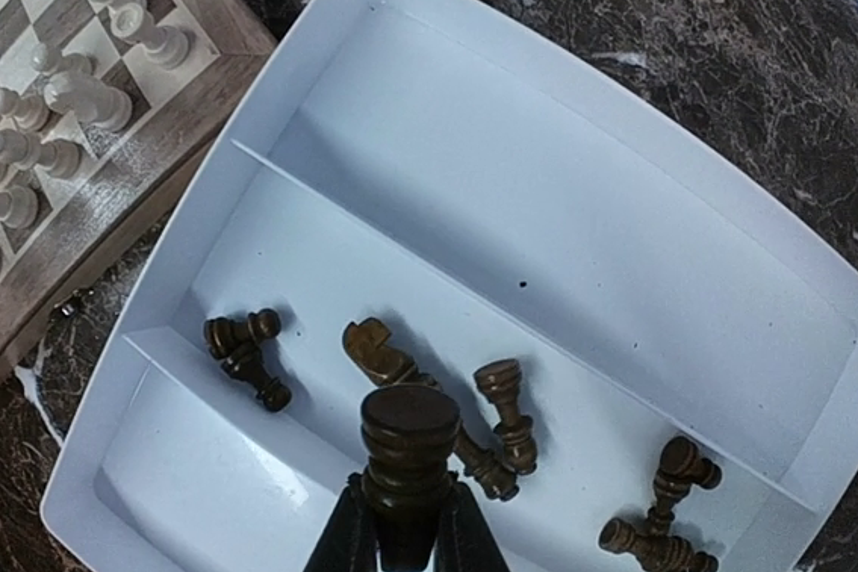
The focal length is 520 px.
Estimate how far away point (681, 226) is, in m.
0.177
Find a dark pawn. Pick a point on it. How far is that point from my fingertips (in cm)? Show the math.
Where the fingertips would meet: pixel (405, 504), depth ≈ 9.4 cm
Dark pawn: pixel (244, 365), depth ≈ 17.8 cm
Forward = object depth - fingertip depth = 17.8 - 9.4 = 8.4 cm
Right of the fingertips ≈ -5.8 cm
Down from the fingertips ≈ -0.7 cm
Total distance = √(forward² + right² + down²) = √(8.4² + (-5.8)² + (-0.7)²) = 10.2 cm
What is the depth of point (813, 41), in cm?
17.5
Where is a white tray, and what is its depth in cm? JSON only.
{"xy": [422, 168], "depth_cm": 18.8}
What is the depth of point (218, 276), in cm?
19.3
